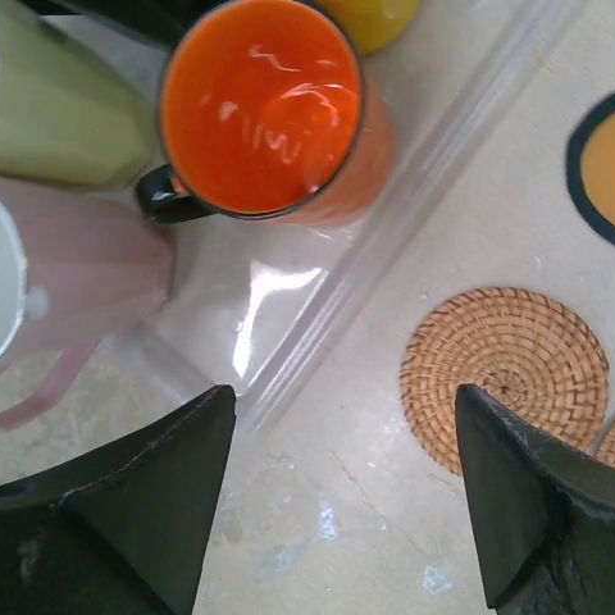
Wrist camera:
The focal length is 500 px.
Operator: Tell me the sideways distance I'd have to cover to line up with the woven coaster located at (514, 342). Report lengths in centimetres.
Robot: That's 8.4 cm right.
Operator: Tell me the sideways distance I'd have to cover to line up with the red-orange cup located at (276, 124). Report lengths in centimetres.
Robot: That's 4.0 cm left.
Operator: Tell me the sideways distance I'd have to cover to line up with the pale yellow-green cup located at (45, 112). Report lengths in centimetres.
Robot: That's 12.9 cm left.
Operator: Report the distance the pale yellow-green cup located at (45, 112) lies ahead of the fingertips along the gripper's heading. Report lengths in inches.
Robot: Looks like 4.8 in.
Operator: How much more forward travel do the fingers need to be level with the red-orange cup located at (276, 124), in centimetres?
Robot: 16.5 cm ahead.
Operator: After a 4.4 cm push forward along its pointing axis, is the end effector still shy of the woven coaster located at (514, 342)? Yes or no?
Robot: Yes
